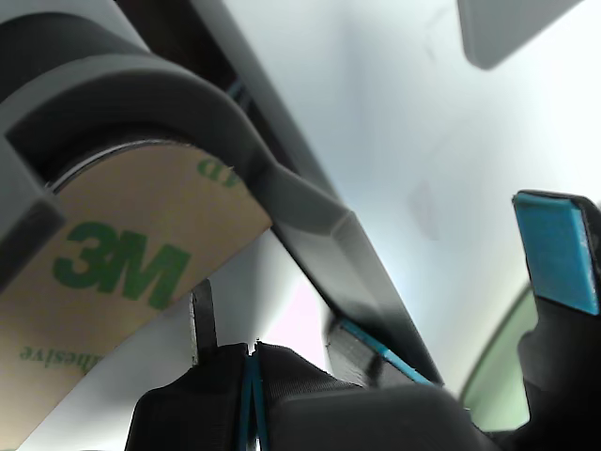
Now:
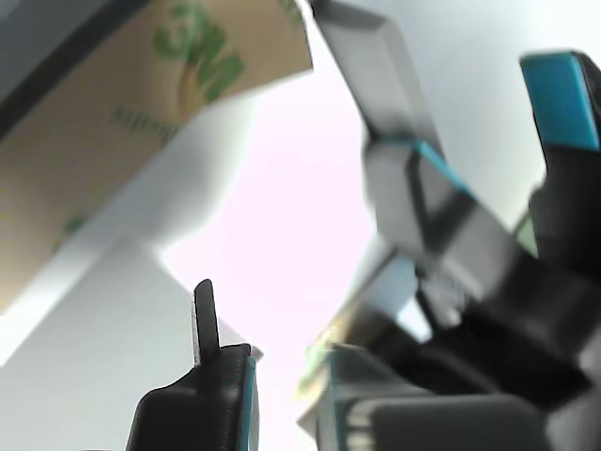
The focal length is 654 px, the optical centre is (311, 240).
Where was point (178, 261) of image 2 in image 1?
out of view
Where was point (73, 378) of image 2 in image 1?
out of view
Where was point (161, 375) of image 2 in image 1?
out of view
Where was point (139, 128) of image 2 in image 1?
[53, 358]
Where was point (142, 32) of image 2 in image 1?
[36, 263]
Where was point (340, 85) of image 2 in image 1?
[295, 273]
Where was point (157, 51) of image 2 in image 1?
[59, 280]
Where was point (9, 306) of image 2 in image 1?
out of view
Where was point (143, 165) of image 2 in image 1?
[65, 390]
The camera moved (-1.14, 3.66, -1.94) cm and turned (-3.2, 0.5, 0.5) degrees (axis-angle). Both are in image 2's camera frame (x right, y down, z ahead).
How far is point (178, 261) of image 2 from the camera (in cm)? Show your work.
In image 1: out of view, so can't triangulate
Estimated depth ≈ 15.1 cm
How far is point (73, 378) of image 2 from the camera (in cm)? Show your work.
In image 1: out of view, so can't triangulate
Estimated depth ≈ 14.8 cm
